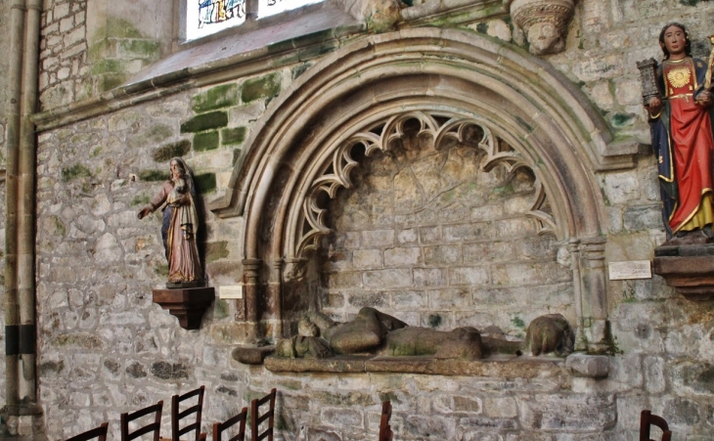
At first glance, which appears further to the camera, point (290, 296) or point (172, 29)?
point (172, 29)

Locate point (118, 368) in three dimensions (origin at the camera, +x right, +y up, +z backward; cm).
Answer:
(-211, -131, -566)

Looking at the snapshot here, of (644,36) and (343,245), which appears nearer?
(644,36)

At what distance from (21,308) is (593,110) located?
5.55 m

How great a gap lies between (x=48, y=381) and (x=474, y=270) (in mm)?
4337

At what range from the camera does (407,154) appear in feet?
16.4

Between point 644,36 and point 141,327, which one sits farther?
point 141,327

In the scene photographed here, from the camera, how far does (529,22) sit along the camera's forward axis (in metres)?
3.85

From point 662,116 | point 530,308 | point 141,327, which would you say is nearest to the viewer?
point 662,116

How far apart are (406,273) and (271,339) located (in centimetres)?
116

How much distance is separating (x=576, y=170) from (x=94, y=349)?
4502mm

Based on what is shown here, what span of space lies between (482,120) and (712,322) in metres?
1.79

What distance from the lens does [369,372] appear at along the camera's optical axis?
14.1ft

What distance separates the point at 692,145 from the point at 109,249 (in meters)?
4.72

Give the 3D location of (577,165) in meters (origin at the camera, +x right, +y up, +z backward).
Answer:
(1.31, 0.32, -3.79)

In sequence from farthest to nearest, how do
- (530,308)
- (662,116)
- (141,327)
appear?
(141,327), (530,308), (662,116)

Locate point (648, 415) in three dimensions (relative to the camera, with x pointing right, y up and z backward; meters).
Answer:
(1.36, -0.91, -2.99)

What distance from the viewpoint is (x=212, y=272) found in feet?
16.7

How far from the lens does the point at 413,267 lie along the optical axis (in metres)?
4.95

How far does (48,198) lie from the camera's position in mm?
6344

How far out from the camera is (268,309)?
4906mm

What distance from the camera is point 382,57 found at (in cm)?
442

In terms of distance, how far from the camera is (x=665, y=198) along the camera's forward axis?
3.43 meters
